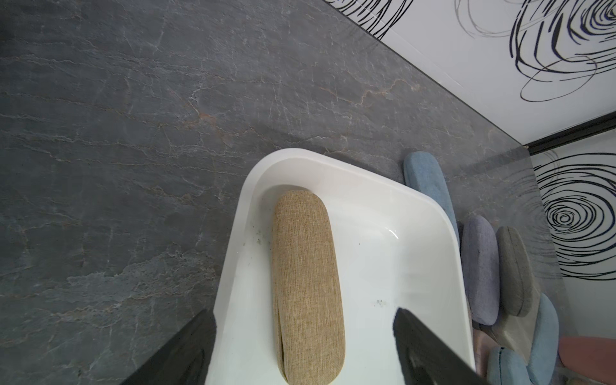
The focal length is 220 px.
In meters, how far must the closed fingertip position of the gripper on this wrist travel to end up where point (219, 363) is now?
0.132

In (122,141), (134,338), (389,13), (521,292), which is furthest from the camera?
(389,13)

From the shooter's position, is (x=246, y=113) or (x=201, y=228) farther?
(x=246, y=113)

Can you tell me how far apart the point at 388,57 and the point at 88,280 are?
51.6 cm

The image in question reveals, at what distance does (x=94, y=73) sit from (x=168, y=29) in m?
0.087

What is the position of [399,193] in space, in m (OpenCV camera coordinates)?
(0.103, 0.000, 0.237)

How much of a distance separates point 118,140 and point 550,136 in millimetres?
1014

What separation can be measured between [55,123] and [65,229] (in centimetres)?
8.1

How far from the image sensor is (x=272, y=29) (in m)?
0.302

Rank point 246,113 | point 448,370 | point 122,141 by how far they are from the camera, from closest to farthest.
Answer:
point 448,370, point 122,141, point 246,113

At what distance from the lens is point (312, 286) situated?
0.617ft

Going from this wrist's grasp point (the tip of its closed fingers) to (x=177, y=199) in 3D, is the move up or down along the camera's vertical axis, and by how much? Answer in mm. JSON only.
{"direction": "up", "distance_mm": 46}

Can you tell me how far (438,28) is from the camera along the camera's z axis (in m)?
0.433

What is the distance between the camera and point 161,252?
7.06 inches

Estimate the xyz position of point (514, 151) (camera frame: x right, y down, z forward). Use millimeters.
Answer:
(582, -113, 601)

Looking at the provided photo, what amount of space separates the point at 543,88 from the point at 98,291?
86.5cm

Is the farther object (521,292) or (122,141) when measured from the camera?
(521,292)

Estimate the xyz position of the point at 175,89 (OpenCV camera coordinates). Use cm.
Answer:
(-13.3, -10.0, 21.9)

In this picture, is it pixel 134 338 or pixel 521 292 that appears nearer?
pixel 134 338

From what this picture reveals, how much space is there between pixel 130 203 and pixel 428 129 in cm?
47.2

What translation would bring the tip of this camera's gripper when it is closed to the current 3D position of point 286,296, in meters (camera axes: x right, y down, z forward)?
(-0.016, 0.029, 0.084)

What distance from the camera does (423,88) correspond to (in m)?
0.454

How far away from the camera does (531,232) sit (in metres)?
0.515

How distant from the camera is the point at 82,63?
0.189 m

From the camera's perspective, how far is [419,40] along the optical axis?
17.99 inches

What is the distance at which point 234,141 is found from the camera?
0.766ft

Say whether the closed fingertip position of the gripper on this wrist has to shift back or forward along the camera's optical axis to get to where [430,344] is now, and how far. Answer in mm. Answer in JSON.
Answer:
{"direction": "back", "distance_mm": 25}
